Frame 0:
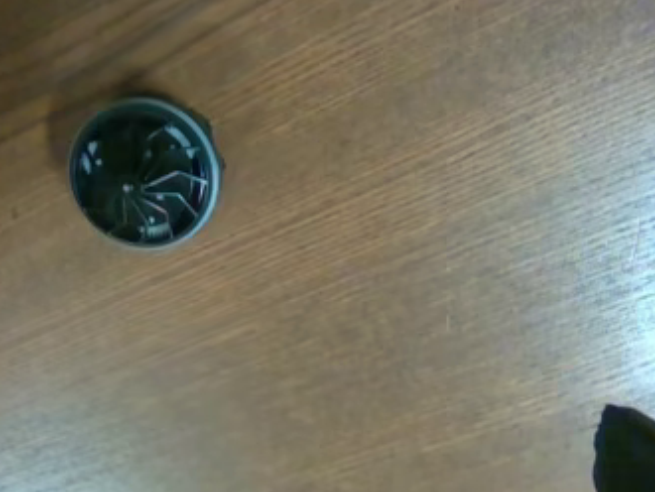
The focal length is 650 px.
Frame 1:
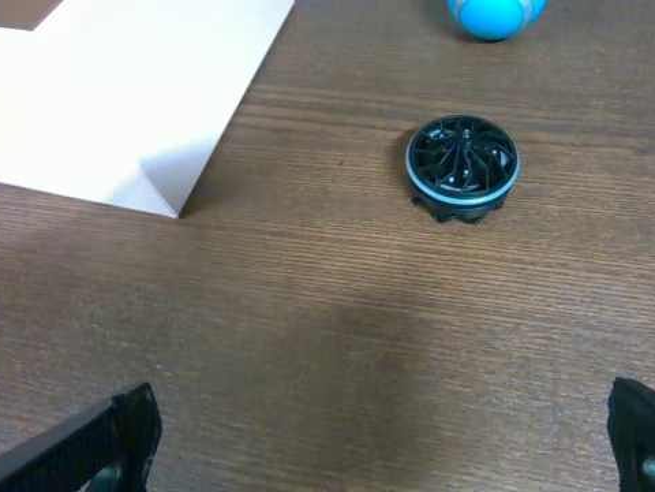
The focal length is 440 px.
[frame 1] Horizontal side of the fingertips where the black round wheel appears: right
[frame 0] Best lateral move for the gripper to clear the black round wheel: right.
